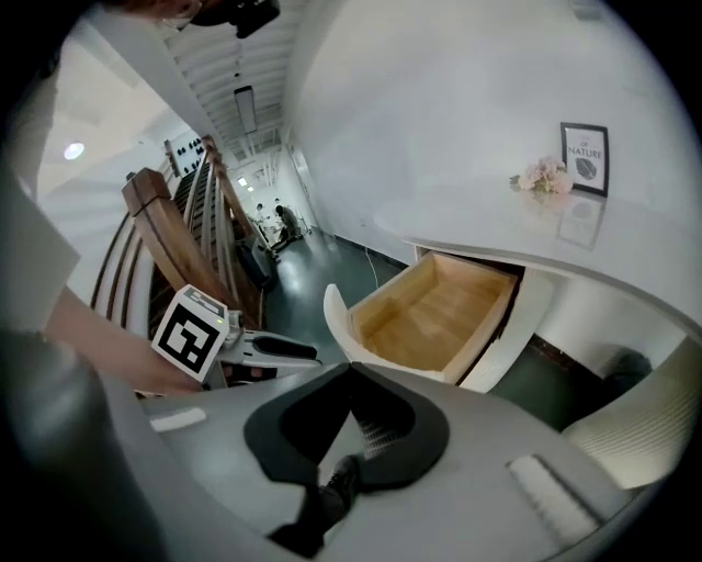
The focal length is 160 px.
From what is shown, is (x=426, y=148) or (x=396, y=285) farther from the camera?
(x=426, y=148)

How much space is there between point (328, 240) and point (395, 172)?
6.815 feet

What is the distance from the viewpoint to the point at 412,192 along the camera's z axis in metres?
0.913

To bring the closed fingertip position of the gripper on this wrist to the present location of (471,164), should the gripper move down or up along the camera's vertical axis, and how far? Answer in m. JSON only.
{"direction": "up", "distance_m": 0.543}

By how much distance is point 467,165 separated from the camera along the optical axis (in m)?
0.535

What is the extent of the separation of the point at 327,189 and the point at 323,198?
0.383 metres

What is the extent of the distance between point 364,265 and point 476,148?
1.435m

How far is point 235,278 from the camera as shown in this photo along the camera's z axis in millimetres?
1282

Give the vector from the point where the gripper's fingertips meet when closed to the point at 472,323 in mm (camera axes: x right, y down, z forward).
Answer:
(264, 39, 193)

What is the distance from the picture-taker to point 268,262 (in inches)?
84.89

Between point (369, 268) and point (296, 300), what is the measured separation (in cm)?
83.9

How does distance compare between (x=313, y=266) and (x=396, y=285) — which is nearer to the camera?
(x=396, y=285)

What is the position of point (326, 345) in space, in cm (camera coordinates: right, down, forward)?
(-18.0, 46.9, 113.2)

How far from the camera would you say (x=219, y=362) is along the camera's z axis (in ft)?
0.446

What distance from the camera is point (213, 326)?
13.2 centimetres

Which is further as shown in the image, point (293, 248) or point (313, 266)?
point (293, 248)

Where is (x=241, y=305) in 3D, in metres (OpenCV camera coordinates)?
(-0.870, 0.204, 1.165)

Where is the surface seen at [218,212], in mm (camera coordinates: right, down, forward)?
(-1305, -667, 1302)

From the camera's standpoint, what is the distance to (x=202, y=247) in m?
0.795

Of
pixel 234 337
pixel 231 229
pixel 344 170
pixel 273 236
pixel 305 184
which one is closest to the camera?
pixel 234 337

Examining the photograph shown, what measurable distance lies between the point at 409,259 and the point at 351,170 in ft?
3.191

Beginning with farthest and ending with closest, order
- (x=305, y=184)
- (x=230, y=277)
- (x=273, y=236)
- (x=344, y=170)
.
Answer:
(x=273, y=236) > (x=305, y=184) > (x=344, y=170) > (x=230, y=277)

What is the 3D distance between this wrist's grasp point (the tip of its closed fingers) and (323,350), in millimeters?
1109

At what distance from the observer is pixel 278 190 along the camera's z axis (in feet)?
13.876

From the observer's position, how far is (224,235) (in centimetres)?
139.1

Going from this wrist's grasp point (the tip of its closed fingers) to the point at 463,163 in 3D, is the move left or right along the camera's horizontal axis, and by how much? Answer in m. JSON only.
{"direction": "right", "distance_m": 0.495}

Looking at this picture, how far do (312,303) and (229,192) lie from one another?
2.065m
